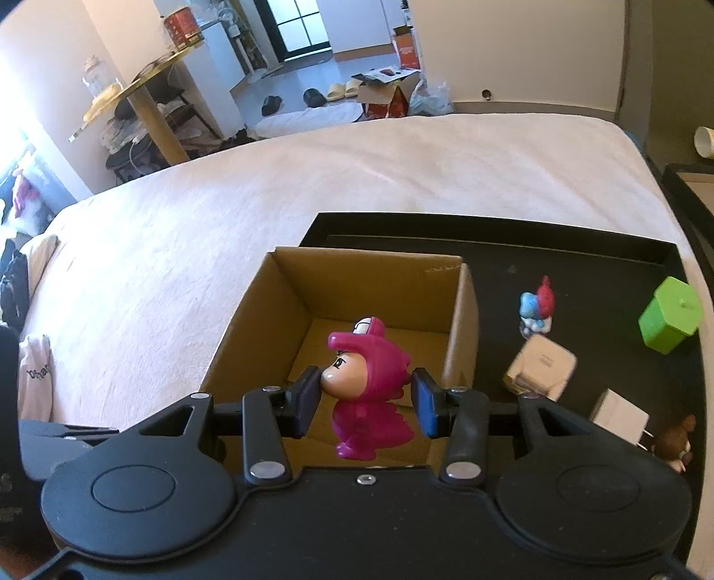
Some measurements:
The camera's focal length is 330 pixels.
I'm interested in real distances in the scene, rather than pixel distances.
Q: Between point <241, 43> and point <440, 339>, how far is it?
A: It's about 3160 mm.
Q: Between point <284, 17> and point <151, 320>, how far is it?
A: It's about 3092 mm.
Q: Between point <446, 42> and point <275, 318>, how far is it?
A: It's about 1319 mm.
